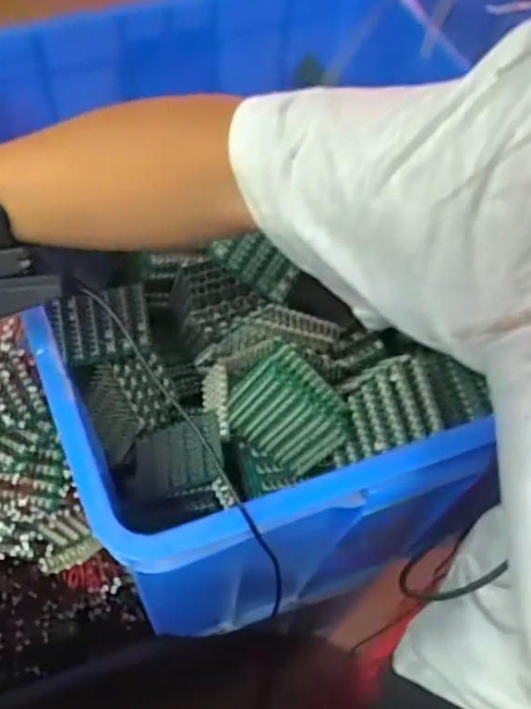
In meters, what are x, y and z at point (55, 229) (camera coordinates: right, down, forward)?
(-0.130, -0.074, 0.406)

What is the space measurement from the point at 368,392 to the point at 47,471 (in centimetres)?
33.4

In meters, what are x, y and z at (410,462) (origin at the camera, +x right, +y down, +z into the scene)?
(0.097, 0.075, 0.435)

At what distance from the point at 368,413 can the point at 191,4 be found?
512mm

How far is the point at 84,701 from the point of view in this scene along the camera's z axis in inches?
31.86

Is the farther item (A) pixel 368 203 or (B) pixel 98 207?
(B) pixel 98 207

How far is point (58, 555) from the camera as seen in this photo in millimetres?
660

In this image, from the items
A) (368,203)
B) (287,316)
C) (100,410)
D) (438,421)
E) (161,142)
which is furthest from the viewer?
(100,410)

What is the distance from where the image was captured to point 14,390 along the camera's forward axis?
591 mm

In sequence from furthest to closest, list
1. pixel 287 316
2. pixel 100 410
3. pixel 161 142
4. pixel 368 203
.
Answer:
1. pixel 100 410
2. pixel 287 316
3. pixel 161 142
4. pixel 368 203

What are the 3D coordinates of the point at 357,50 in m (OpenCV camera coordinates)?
(0.109, -0.364, 0.902)

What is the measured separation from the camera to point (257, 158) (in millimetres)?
366

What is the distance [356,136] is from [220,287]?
38.2 centimetres

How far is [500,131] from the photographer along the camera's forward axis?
288 mm

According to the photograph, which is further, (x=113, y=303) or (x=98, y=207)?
(x=113, y=303)

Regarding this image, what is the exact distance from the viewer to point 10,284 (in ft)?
1.303

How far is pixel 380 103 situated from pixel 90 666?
59.7cm

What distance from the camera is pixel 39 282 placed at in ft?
1.302

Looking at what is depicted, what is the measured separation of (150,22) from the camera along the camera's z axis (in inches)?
29.73

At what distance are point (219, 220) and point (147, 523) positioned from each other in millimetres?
289

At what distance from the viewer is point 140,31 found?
0.755 meters

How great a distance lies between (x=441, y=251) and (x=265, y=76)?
2.108ft

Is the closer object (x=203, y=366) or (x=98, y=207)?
(x=98, y=207)
